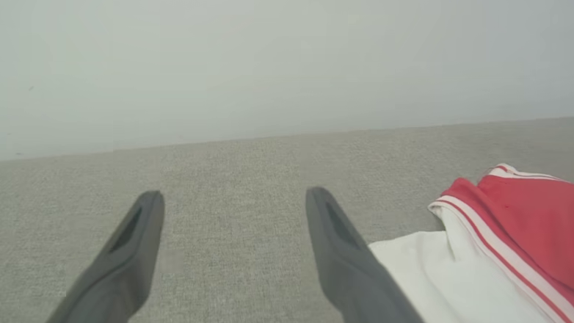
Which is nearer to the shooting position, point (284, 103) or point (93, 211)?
point (93, 211)

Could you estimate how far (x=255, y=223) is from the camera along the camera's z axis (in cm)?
27.9

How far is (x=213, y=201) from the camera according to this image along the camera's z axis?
307 mm

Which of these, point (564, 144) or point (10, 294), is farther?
point (564, 144)

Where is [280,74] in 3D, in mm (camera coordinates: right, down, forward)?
(-11, -137, 572)

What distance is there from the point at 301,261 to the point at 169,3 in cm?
42.3

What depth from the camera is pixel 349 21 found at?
551 millimetres

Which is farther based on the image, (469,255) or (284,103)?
(284,103)

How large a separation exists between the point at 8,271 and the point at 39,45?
393mm

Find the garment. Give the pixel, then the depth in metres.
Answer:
(554, 288), 0.214 metres

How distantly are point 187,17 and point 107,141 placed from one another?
0.245 meters

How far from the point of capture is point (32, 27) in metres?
0.478

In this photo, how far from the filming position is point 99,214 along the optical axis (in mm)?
290

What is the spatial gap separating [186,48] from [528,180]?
1.481 ft

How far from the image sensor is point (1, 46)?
0.482m

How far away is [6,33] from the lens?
0.475 meters

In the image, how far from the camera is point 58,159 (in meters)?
0.395

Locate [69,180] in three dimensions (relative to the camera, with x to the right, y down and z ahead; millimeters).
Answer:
(-224, 19, 348)
